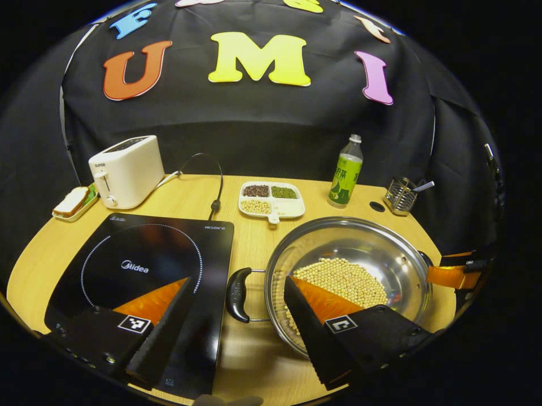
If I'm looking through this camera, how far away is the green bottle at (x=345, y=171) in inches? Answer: 15.6
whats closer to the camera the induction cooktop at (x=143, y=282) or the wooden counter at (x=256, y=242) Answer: induction cooktop
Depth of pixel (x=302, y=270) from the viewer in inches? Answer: 10.2
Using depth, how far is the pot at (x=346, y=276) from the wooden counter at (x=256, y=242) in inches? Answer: 6.9
